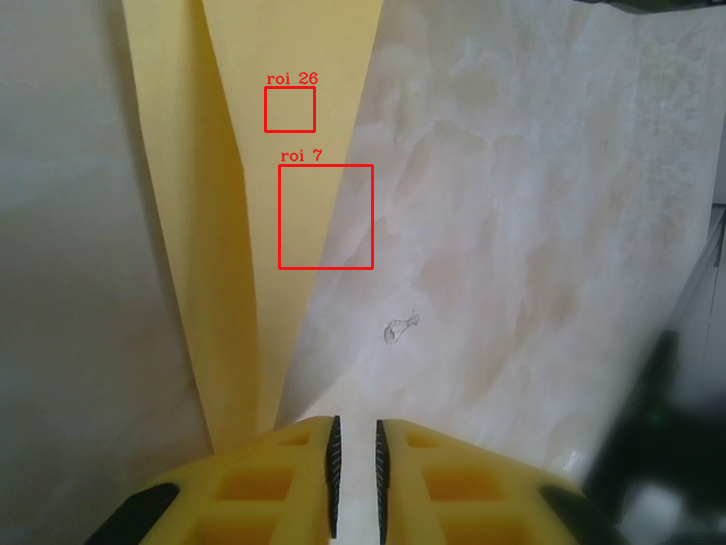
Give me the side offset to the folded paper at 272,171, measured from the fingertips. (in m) Left by 0.016 meters
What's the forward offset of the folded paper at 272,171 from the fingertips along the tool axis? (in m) 0.011 meters
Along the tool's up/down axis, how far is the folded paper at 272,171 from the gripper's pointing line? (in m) Up by 0.054 meters
